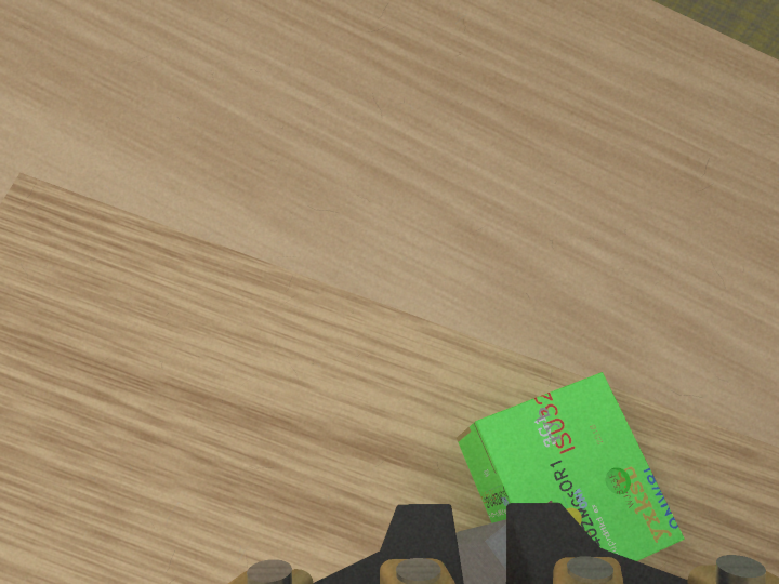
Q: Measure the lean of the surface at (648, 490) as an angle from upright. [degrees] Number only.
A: 90
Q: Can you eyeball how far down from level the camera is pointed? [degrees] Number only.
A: 68
